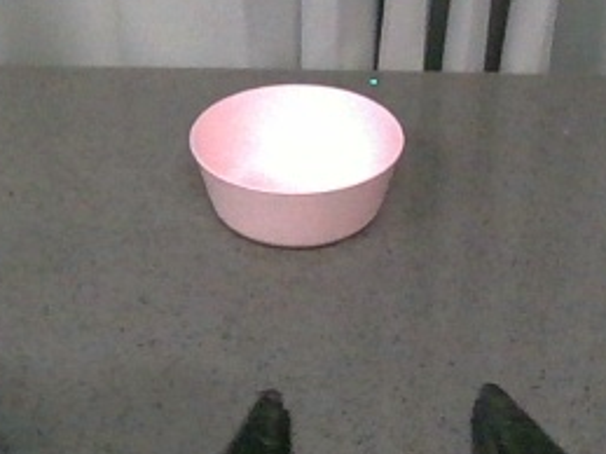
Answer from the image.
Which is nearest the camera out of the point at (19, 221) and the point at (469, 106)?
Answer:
The point at (19, 221) is closer.
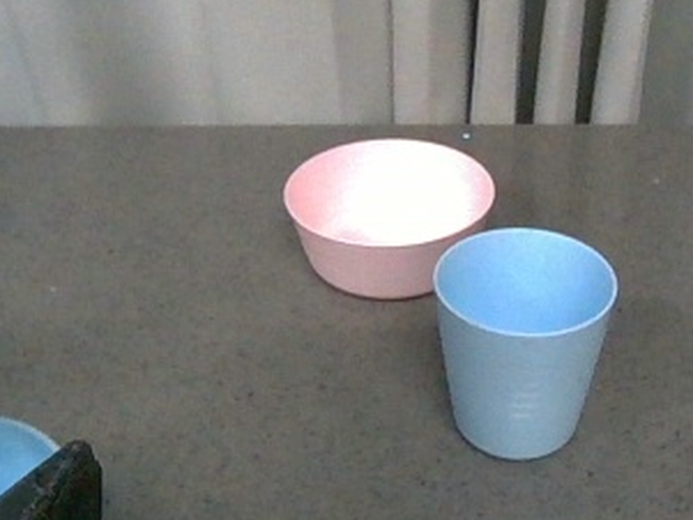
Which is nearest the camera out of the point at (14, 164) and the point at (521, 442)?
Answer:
The point at (521, 442) is closer.
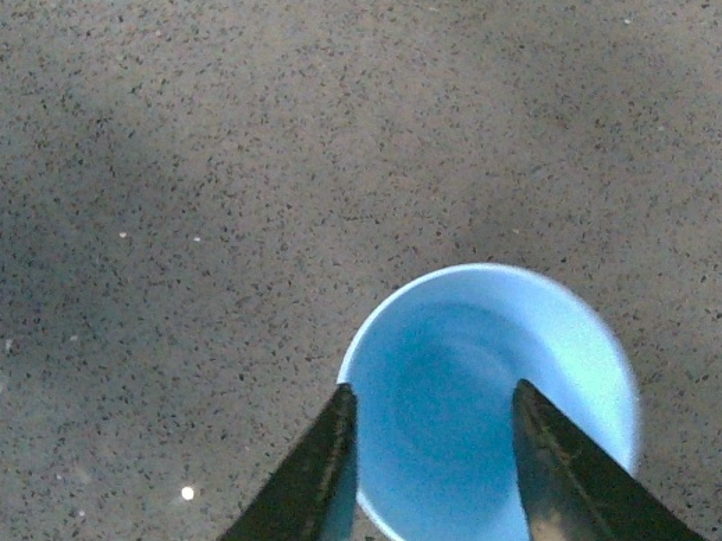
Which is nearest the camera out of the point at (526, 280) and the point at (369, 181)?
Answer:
The point at (526, 280) is closer.
